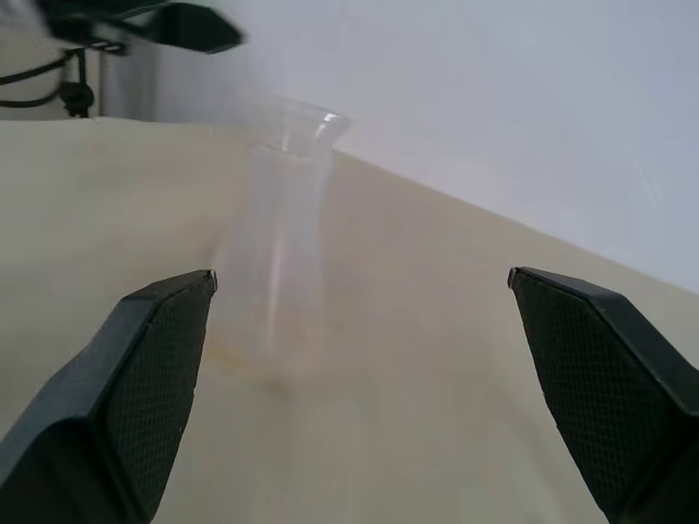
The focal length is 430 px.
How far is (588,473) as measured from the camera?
0.237ft

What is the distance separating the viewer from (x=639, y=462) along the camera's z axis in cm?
6.2

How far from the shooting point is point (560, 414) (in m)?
0.079

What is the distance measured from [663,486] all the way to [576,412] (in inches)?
0.67

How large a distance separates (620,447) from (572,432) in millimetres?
11

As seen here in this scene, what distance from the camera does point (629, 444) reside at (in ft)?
0.208

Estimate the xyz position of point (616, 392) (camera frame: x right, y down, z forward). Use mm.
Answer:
(42, 20, 66)

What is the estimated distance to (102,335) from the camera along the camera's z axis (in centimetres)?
6.6

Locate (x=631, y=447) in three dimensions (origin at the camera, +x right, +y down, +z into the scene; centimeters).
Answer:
(4.3, 2.7, 6.3)

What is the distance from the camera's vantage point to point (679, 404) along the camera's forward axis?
0.185 ft

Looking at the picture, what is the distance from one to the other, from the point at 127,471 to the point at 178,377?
0.018 m

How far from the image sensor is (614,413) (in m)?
0.066

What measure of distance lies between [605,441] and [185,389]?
0.072 meters

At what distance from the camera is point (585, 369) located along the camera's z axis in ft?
0.237

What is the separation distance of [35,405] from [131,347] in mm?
13

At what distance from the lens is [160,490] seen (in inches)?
2.80

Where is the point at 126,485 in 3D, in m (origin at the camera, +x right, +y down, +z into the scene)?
(-0.031, 0.032, 0.061)
